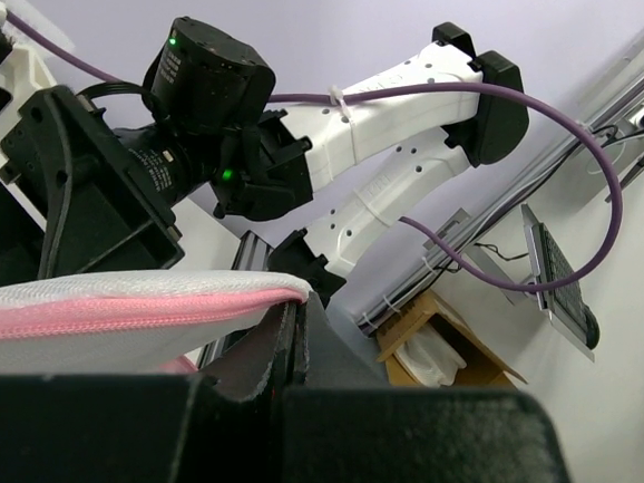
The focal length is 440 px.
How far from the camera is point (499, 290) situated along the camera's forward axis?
95.6cm

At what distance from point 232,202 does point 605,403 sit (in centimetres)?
117.7

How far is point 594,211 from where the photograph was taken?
874 millimetres

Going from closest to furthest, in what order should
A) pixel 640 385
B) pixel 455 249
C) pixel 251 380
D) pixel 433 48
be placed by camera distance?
1. pixel 251 380
2. pixel 433 48
3. pixel 455 249
4. pixel 640 385

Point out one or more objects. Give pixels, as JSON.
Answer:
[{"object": "pink-edged mesh", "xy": [97, 299]}]

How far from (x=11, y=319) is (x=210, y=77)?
20.2 centimetres

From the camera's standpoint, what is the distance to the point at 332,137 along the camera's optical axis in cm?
35.3

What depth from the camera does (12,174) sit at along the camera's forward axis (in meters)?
0.237

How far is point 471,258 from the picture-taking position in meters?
0.860

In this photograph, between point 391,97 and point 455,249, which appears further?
point 455,249

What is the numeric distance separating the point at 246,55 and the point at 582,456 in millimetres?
1359

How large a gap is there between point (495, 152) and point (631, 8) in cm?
47.6

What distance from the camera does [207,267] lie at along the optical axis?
0.622 m

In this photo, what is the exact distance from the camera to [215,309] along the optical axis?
0.116 meters

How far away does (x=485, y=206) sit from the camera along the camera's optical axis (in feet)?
2.721

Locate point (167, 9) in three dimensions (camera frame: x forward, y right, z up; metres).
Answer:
(0.658, -0.235, 0.352)

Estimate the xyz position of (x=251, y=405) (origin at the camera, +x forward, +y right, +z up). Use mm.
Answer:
(49, -8, -19)
